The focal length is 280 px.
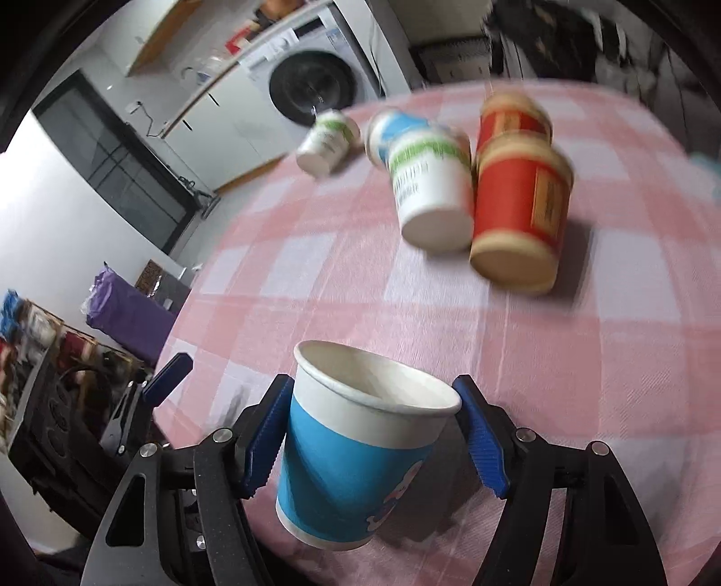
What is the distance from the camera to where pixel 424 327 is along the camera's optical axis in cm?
18.0

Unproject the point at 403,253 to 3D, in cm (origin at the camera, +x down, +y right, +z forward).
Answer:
(-4.8, 2.5, 22.0)

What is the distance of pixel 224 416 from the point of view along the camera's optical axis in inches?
8.40

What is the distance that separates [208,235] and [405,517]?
2.125 m

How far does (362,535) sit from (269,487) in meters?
0.108

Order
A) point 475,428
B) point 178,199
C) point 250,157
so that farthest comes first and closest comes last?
1. point 178,199
2. point 250,157
3. point 475,428

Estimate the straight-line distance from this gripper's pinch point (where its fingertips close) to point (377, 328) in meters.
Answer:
0.070

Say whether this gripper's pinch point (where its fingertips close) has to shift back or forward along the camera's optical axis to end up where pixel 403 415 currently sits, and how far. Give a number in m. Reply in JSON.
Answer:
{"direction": "back", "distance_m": 0.055}

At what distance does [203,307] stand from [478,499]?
37.1 centimetres

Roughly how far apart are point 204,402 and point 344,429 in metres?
0.237

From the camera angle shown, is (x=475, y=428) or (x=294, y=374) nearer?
(x=475, y=428)

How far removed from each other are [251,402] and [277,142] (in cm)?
184.1

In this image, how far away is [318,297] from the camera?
235mm

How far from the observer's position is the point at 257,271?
0.301m

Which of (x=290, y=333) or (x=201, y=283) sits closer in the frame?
(x=290, y=333)

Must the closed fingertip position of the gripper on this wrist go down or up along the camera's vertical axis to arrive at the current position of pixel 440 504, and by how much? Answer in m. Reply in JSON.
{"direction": "down", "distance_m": 0.068}

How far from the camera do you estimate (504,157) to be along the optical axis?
0.451 ft

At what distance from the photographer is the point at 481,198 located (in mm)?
153

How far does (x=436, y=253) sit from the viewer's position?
0.202 metres

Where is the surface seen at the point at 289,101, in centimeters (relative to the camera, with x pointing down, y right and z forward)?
(-113.7, -44.9, 112.0)

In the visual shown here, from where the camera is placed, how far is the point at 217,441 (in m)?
0.068

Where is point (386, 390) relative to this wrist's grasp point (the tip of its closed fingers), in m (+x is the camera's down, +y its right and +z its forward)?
(-0.002, 0.005, -0.011)

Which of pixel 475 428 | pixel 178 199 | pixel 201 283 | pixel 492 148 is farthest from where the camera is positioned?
pixel 178 199

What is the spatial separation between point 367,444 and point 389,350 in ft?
0.355

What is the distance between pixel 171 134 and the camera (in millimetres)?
1425

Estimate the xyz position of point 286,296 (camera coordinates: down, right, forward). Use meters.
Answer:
(-0.014, -0.082, 0.254)

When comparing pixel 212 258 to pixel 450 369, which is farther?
pixel 212 258
